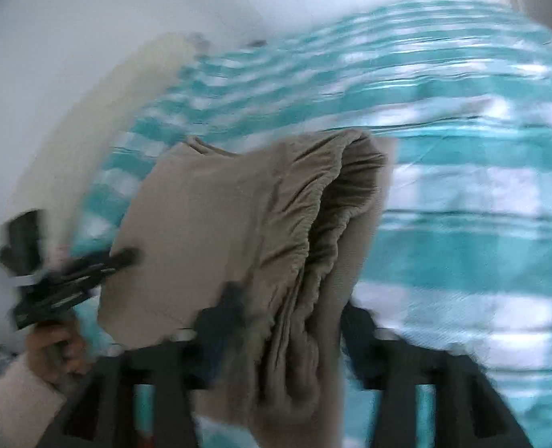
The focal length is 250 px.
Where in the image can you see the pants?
[311, 229]

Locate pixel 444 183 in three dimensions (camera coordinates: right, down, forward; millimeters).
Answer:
(208, -51, 253)

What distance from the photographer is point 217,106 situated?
36.79 inches

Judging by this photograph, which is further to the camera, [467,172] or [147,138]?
[147,138]

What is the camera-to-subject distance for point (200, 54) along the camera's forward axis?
1581 millimetres

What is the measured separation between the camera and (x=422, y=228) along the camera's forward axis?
0.807ft

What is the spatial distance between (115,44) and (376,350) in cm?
187.4

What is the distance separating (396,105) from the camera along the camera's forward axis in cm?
36.9

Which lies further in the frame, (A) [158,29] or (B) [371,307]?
(A) [158,29]

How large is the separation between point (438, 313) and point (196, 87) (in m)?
1.26

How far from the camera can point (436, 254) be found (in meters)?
0.22

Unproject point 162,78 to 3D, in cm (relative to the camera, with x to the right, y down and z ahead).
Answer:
(-72.4, -91.7, 124.9)

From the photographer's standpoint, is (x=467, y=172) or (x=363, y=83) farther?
(x=363, y=83)

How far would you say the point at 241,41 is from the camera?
1790mm

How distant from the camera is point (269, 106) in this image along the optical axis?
0.65 m

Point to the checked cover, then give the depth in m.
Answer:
(479, 189), 0.219 m

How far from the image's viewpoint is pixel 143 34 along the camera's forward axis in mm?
1181

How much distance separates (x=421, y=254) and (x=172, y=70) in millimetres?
1728

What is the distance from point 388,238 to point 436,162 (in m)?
0.13
